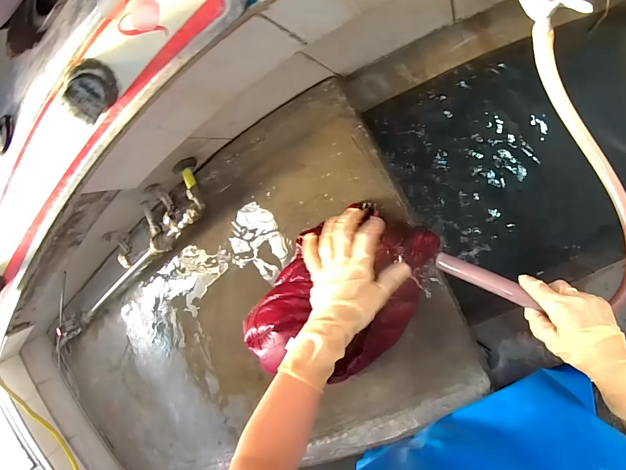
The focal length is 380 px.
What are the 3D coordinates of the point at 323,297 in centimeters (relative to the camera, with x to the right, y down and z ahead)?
(1.2, 7.9, 48.6)

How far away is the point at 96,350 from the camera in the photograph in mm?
926

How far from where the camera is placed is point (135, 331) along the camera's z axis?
84.8 centimetres

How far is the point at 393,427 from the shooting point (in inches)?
23.65

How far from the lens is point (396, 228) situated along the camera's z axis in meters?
0.549

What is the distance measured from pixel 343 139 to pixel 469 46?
0.252 metres

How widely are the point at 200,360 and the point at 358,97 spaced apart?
603 mm

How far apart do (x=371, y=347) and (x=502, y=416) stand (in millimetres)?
220

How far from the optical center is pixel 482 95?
2.146 ft

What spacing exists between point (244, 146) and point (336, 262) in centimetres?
27.2

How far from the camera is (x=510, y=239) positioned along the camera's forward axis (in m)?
0.651

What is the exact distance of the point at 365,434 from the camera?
0.624 meters

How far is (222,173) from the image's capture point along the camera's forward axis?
66.1 cm

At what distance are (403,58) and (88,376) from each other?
1154mm

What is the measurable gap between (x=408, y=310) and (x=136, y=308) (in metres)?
0.632

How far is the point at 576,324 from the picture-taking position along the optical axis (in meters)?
0.312

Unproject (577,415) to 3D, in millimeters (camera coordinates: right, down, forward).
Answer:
(295, 211, 328)

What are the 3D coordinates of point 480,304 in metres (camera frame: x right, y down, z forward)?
(0.279, 0.116, 0.592)

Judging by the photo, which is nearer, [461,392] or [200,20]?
[200,20]
